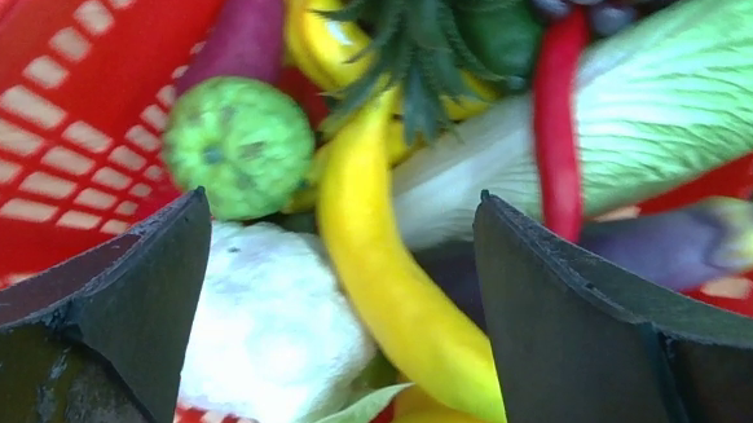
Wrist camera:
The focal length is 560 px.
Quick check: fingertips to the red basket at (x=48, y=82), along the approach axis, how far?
0.086 m.

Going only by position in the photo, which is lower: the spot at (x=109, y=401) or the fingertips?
The spot at (x=109, y=401).

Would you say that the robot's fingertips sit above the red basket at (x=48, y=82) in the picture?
No.

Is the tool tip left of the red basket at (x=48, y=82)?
No.

